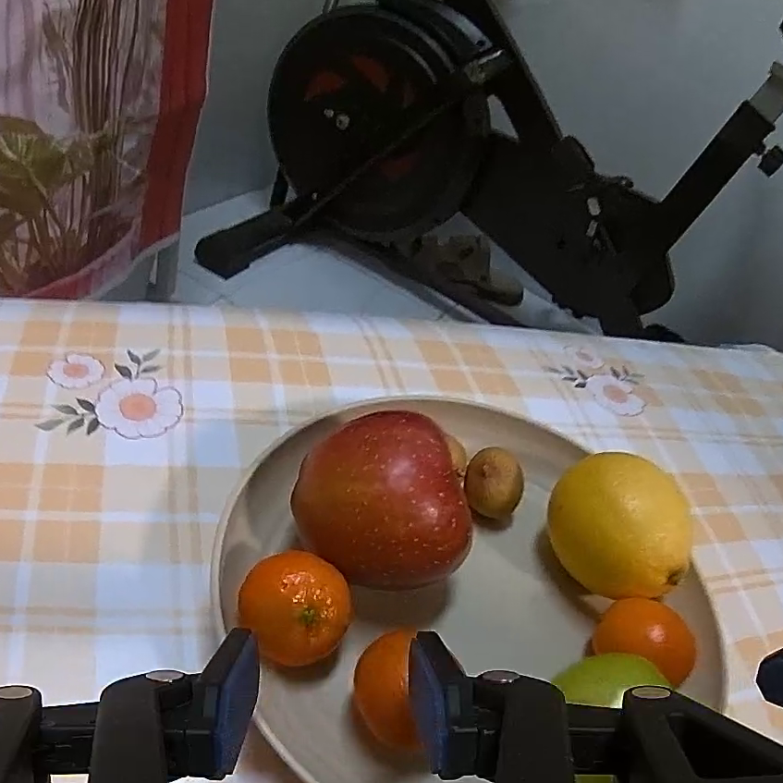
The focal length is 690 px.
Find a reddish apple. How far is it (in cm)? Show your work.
Pixel: (377, 493)
Endpoints: (351, 422), (407, 588)
Span in pixels = sqrt((407 - 351)^2 + (588 - 422)^2) = 175 px
Real span ≈ 5.8 cm
Depth = focal length * real span / span in pixels = 690 * 5.8 / 175 = 22.9 cm
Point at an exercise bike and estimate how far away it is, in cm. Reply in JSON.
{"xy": [387, 142], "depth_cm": 115.1}
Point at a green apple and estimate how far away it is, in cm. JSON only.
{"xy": [598, 680], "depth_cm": 19.6}
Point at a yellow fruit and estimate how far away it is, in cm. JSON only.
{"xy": [618, 513], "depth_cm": 23.9}
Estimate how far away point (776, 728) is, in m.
0.243
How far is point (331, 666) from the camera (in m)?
0.228
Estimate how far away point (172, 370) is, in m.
0.320
